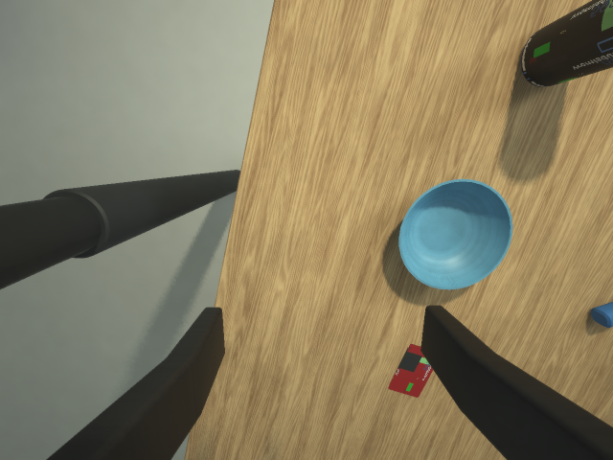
How far does the camera sit from the spot at pixel (268, 323)? Answer in a sentence.
Answer: That's 16.3 inches.
From where this photo was taken, how far away is the card @ (411, 373)? Answer in a sentence.
Answer: The depth is 17.3 inches.
How far are the bowl @ (455, 234) and the spot at pixel (32, 145) from each other? Tell me briefly.
Answer: Approximately 65.9 inches.
Is the bowl @ (455, 234) in excess of 32 inches from the lens?
Answer: no
Is the spot at pixel (314, 385) further back in the scene than the can @ (571, 46)?
Answer: yes
Does the camera see the spot at pixel (332, 47) from a shorter distance than the spot at pixel (298, 272)?
Answer: yes
